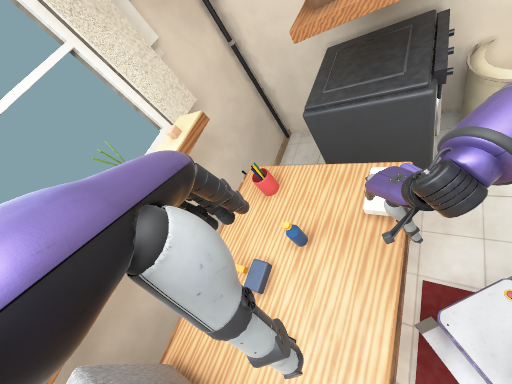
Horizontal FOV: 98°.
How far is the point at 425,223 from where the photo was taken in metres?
1.516

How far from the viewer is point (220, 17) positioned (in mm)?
1823

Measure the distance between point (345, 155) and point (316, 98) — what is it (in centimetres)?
49.9

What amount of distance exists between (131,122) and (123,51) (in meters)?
0.364

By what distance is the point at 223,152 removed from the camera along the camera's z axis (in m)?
1.920

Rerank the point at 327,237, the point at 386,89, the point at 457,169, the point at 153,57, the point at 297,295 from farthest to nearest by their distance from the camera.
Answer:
the point at 153,57 → the point at 386,89 → the point at 327,237 → the point at 297,295 → the point at 457,169

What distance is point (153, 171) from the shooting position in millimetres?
144

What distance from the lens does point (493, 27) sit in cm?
131.3

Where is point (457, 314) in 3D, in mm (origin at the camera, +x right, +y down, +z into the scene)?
(918, 558, 1014)

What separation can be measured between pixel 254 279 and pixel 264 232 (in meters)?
0.263

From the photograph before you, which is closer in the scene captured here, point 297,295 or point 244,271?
point 297,295

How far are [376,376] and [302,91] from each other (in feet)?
7.052

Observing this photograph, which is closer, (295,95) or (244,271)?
(244,271)

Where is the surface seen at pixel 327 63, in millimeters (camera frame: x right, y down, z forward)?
(518, -930, 1611)

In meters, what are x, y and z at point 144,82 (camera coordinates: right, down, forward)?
(-0.645, -0.634, 1.288)

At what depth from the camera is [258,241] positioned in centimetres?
119.5

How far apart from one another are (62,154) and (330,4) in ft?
4.574

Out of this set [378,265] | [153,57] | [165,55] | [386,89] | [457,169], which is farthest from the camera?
[165,55]

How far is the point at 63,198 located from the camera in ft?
0.297

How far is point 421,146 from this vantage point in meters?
1.374

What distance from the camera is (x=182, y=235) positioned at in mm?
123

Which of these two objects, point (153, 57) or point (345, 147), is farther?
point (345, 147)

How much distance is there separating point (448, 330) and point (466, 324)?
0.250 ft
